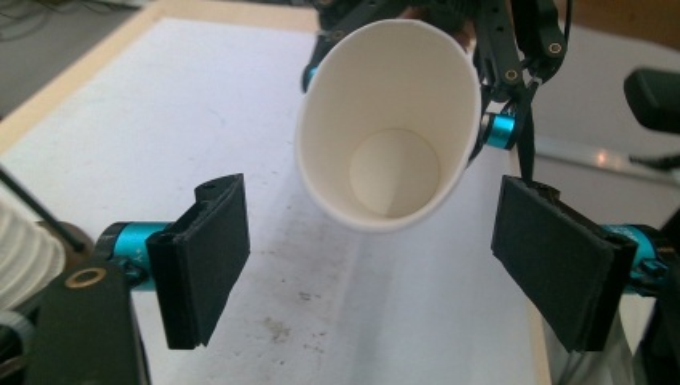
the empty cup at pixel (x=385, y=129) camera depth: 16.4 centimetres
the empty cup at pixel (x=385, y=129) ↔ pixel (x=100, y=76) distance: 44.0 centimetres
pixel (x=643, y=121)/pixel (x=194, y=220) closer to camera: pixel (x=194, y=220)
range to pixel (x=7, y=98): 141.1 centimetres
